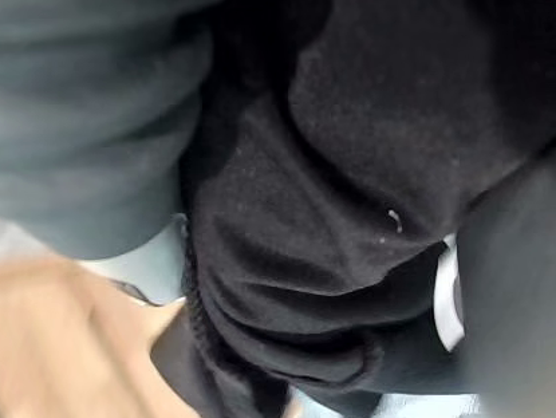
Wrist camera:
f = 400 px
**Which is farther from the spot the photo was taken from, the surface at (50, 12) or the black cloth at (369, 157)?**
The black cloth at (369, 157) lies farther out.

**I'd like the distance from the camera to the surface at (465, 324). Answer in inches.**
Approximately 3.9in.

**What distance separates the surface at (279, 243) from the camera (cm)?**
The depth is 7.8cm.

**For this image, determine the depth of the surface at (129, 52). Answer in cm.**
The surface at (129, 52) sits about 6.1cm away.

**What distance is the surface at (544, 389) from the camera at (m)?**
Looks like 0.078m.

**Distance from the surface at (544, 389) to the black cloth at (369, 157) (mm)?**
~57mm

